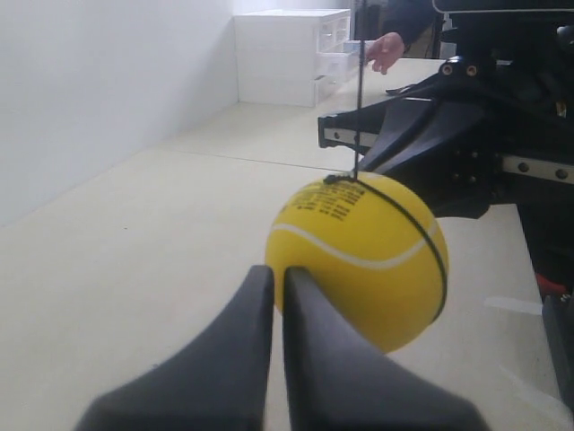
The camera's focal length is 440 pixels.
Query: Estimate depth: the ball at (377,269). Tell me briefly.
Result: Estimated at 12.9 cm.
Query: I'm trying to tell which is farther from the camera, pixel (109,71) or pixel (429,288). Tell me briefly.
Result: Pixel (109,71) lies farther out.
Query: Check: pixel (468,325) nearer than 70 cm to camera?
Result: yep
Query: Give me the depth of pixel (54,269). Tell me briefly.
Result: Around 54.1 cm.
